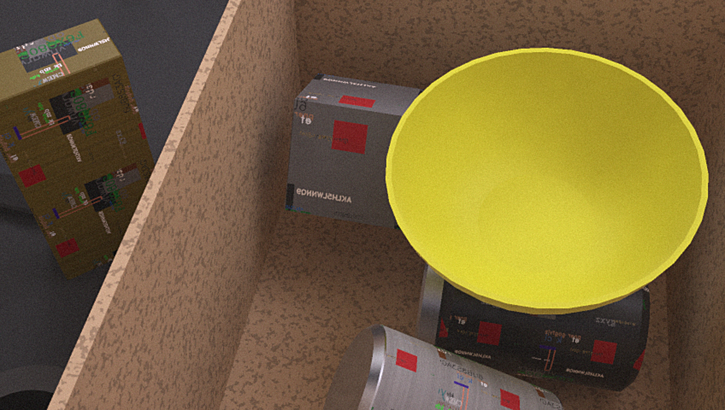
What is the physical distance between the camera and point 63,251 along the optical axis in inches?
22.88

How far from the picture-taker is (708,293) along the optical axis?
50.0cm

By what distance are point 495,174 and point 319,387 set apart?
18.3cm

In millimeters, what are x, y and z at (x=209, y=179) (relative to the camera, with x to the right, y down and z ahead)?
(-82, -14, 449)

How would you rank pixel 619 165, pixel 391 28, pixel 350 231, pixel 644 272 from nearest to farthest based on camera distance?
pixel 644 272
pixel 619 165
pixel 391 28
pixel 350 231

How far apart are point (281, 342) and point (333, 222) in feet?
0.353

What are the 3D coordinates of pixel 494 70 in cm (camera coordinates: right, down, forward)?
(7.6, -7.8, 48.2)

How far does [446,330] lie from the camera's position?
509 mm

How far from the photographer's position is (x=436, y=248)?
1.495ft

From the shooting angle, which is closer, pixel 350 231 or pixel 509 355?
pixel 509 355

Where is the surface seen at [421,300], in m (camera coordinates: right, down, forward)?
(0.036, 0.058, 0.511)

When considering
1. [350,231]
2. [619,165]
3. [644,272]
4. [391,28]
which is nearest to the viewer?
[644,272]

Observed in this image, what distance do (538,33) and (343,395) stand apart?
0.934 ft

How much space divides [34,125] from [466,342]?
288 mm

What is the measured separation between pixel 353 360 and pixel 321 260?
190 millimetres

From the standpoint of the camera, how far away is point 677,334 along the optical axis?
0.552 meters

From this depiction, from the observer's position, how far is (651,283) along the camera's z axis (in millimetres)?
601

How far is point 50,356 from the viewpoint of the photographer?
56.8 centimetres

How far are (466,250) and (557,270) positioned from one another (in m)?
0.051

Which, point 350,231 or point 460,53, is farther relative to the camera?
point 350,231

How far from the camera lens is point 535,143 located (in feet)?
1.643

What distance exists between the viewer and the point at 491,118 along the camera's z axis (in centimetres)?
49.7

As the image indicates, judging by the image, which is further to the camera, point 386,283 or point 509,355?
point 386,283
